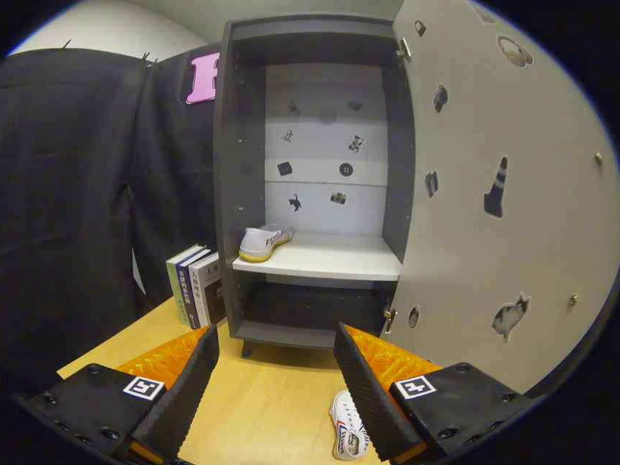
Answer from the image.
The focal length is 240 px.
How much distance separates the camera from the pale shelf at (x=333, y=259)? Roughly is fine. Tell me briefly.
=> I'd say 479 millimetres.
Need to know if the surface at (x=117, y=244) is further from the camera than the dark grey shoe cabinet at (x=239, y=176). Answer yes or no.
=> Yes.
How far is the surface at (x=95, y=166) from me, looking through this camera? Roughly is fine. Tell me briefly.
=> Close to 624 millimetres.
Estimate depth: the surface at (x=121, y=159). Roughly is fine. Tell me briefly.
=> 745 millimetres, roughly.
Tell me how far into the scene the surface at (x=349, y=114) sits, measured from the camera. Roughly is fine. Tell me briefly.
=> Roughly 590 millimetres from the viewpoint.
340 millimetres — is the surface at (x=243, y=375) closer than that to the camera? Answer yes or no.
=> No.
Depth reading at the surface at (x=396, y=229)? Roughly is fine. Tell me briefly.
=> Depth: 543 millimetres.
